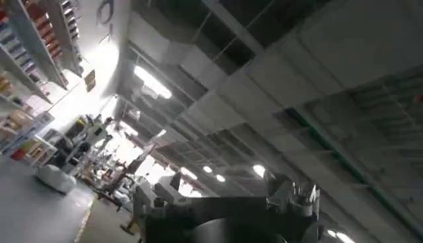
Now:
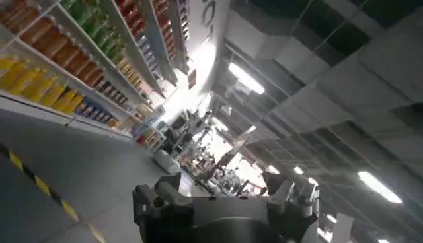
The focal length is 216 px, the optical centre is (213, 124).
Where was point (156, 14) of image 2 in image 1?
[23, 4]
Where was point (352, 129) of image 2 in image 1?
[247, 130]
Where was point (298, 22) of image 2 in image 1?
[199, 32]
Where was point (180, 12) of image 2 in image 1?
[62, 6]
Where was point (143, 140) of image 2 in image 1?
[22, 155]
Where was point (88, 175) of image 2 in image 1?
out of view
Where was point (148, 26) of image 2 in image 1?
[13, 16]
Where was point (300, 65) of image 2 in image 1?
[202, 72]
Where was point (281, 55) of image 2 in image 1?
[185, 61]
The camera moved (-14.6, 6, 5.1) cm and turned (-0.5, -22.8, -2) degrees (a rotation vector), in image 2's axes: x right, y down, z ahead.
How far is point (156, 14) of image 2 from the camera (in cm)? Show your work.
Match in image 1: (23, 4)
Lens distortion: small
Without the rotation = (23, 4) rotated by (0.5, 22.8, 2) degrees = (143, 23)
Disparity in x = 143 - 156 = -13 px
Pixels from centre = 143 - 213 = -70 px
Depth = (focal length × move right - pixels from centre × move ahead) / disparity = (216 × (-14.6) - (-70) × 5.1) / (-13) = (-3153.6 - (-357)) / (-13) = -2796.6 / (-13) = 215.1 cm
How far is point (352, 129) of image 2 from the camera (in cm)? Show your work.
Match in image 1: (247, 130)
Lens distortion: small
Without the rotation = (247, 130) rotated by (0.5, 22.8, 2) degrees = (346, 132)
Disparity in x = 346 - 352 = -6 px, too small to triangulate
Depth by eye ≈ 544.3 cm
